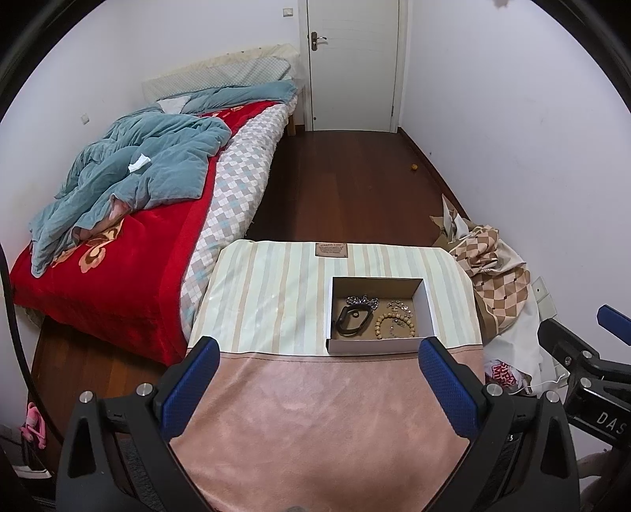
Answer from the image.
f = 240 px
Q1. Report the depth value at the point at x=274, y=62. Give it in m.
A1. 1.453 metres from the camera.

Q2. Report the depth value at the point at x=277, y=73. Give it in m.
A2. 1.521 metres from the camera.

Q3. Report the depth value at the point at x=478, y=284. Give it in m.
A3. 0.799 metres from the camera.

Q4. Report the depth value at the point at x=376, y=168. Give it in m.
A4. 1.651 metres from the camera.

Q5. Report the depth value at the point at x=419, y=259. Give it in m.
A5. 0.537 metres from the camera.

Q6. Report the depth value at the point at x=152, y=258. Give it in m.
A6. 0.484 metres from the camera.

